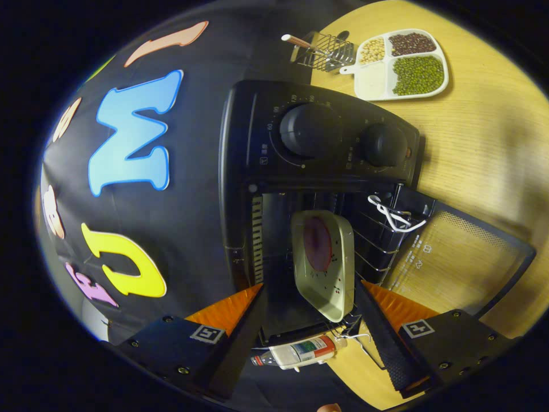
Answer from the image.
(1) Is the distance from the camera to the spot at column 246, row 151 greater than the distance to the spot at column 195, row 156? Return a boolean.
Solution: false
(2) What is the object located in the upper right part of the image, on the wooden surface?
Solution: A white divided tray of beans or grains
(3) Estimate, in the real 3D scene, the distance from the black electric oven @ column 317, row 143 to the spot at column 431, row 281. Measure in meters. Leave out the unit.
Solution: 0.174
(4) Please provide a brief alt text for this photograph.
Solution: A robotic gripper reaches toward a pale dish holding a purplish item at an open black toaster oven.
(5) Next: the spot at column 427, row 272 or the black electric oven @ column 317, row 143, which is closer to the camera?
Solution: black electric oven @ column 317, row 143
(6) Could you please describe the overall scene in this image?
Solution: A wide-angle view shows a two-jawed gripper in front of an open black toaster oven, with a pale dish containing a purplish item between the jaws. A wooden surface on the right holds a metal wire rack and a white divided tray of beans or grains. Colorful letters decorate a dark surface on the left.
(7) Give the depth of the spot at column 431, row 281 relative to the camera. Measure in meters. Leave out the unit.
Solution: 0.111
